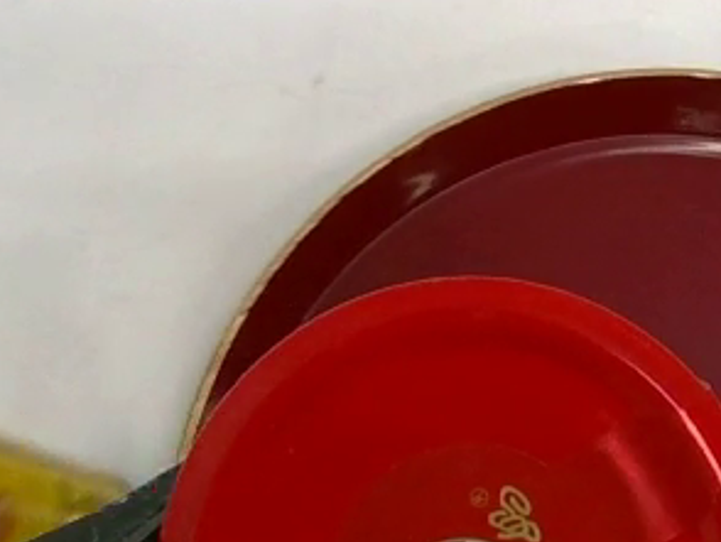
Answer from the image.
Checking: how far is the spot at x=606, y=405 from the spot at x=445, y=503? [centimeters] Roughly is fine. It comes to 2 centimeters.
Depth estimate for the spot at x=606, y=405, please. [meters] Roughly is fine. The camera is 0.10 meters from the spot at x=606, y=405.
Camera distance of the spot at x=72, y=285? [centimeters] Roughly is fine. That's 33 centimeters.
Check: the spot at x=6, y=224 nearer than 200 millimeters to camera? no
